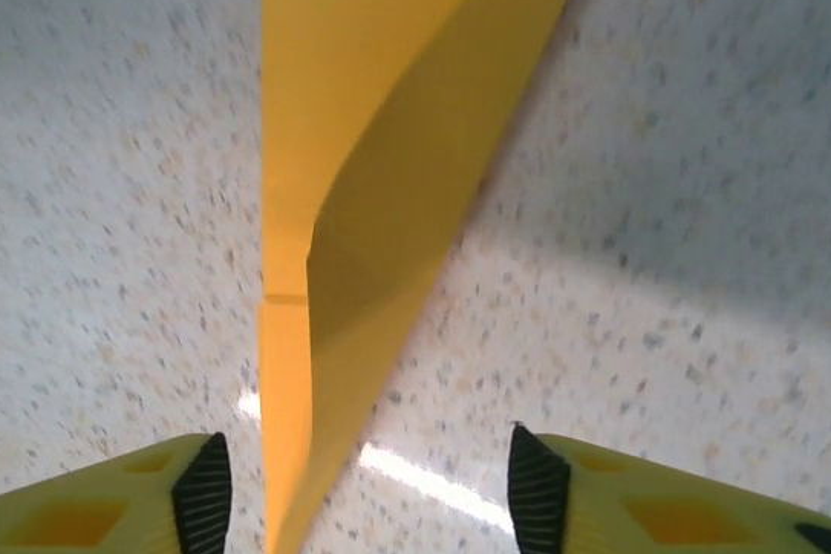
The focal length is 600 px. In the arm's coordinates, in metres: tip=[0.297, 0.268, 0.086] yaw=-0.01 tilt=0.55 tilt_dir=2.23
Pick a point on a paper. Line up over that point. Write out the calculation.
Paper: pixel (409, 14)
Going straight down, the gripper lands at: (470, 357)
Error right in the picture ≈ -0.015 m
Error up in the picture ≈ 0.095 m
Picture right, in the arm's axes = (cos(yaw), sin(yaw)) = (cos(-0.01), sin(-0.01)) = (1.000, -0.010)
Picture up, in the arm's axes = (-sin(yaw), cos(yaw)) = (0.010, 1.000)
Move = error right × picture right + error up × picture up = -0.015 × (1.000, -0.010) + 0.095 × (0.010, 1.000) = (-0.014, 0.095) m
New position = tip + move = (0.297, 0.268) + (-0.014, 0.095) = (0.283, 0.363) m
Length of the move = √((-0.014)² + 0.095²) = 0.096 m
Lined up before the move (within 0.02 m)? 0.096 ≥ 0.02, so no
